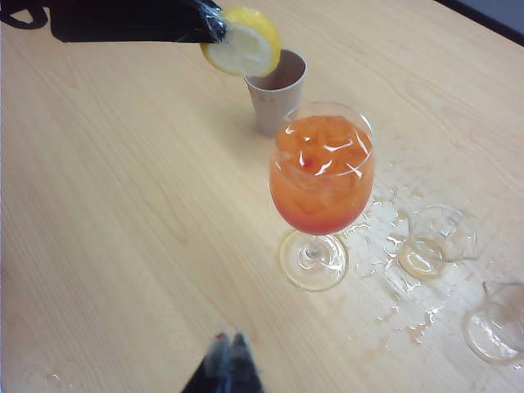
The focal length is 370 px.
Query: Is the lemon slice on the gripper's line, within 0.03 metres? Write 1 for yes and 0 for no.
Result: 0
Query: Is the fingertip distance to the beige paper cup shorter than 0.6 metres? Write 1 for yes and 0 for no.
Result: 1
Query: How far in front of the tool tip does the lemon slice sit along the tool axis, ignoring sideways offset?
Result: 0.150 metres.
